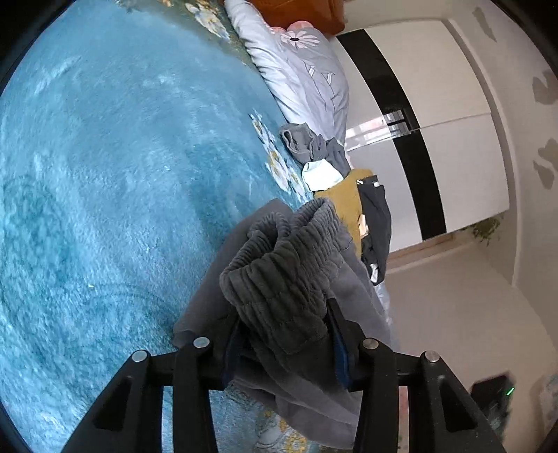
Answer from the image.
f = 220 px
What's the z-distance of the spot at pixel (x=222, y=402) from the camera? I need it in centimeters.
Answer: 10.4cm from the camera.
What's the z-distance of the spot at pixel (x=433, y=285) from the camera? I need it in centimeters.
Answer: 222.6cm from the camera.
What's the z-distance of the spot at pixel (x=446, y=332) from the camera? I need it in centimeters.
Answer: 156.9cm from the camera.
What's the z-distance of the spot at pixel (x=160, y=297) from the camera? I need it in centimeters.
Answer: 10.5cm from the camera.
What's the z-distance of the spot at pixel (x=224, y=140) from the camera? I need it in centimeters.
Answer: 24.1cm from the camera.
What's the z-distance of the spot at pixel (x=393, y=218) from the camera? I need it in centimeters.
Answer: 175.7cm from the camera.
